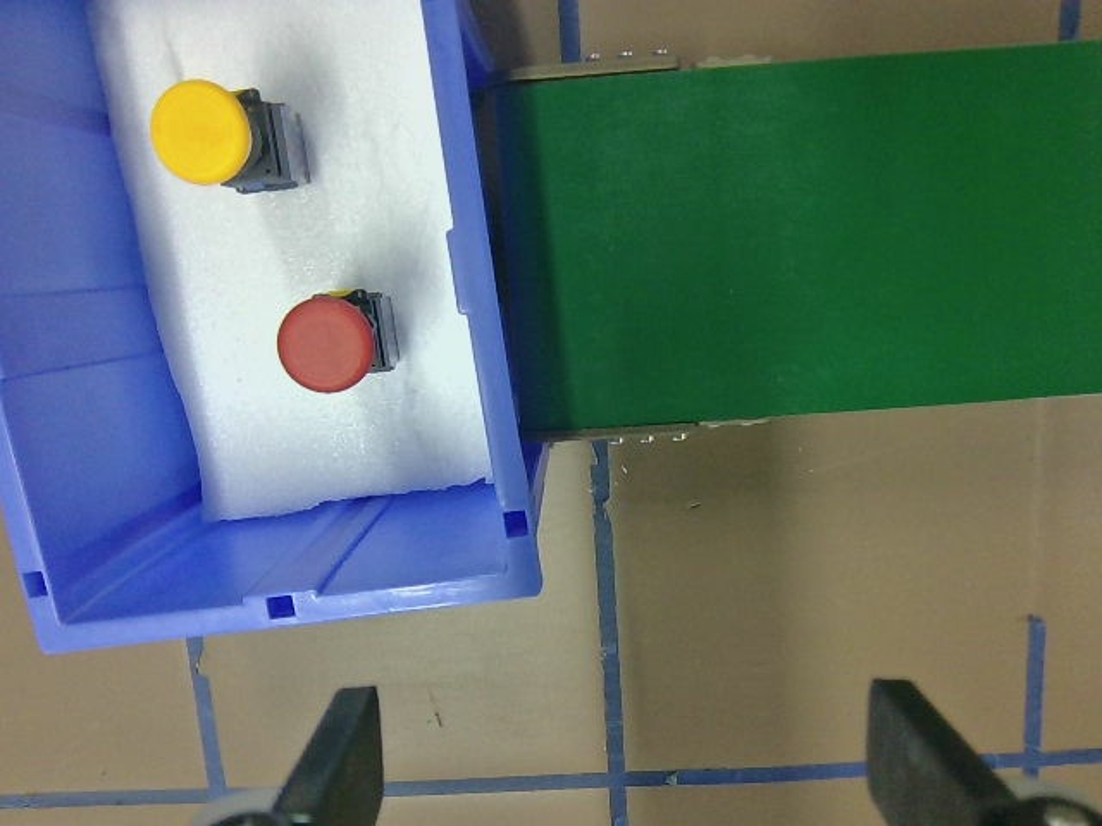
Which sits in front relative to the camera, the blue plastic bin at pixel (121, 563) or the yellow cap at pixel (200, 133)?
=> the yellow cap
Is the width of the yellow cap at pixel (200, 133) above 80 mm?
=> no
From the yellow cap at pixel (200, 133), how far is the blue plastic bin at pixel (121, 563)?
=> around 7.3 in
